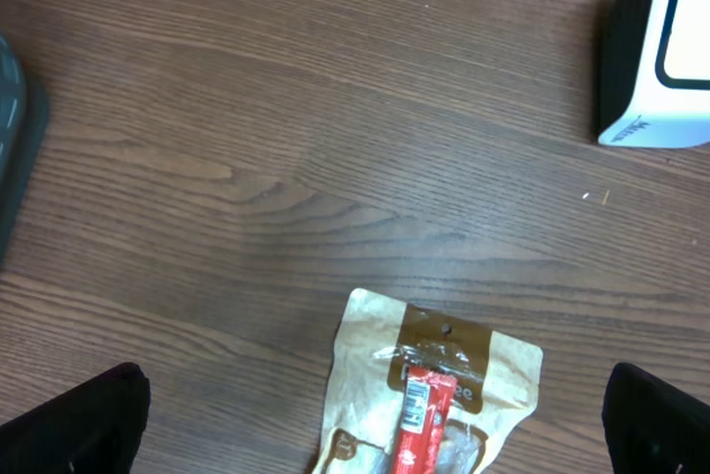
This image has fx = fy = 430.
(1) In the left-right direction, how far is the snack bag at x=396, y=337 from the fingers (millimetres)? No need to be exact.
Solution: Right 19 mm.
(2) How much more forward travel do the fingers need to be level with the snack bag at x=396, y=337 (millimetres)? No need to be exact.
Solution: 182 mm.
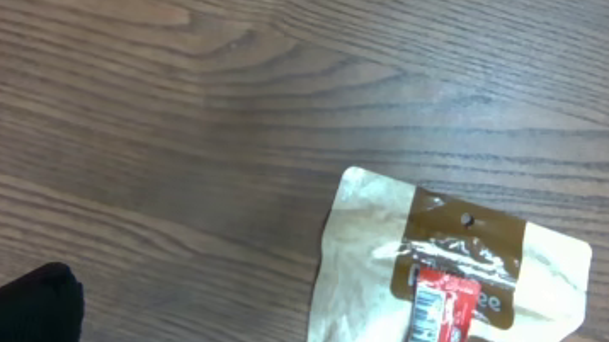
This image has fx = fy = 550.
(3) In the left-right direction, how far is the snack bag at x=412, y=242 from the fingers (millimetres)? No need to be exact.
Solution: Right 25 mm.
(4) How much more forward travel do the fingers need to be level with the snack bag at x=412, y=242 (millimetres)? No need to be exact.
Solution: 175 mm.
